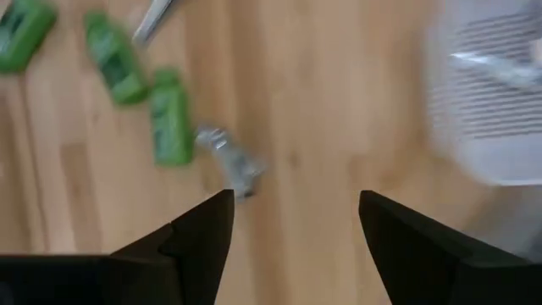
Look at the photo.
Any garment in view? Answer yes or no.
no

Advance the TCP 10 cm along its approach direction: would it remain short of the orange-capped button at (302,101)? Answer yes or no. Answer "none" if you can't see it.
none

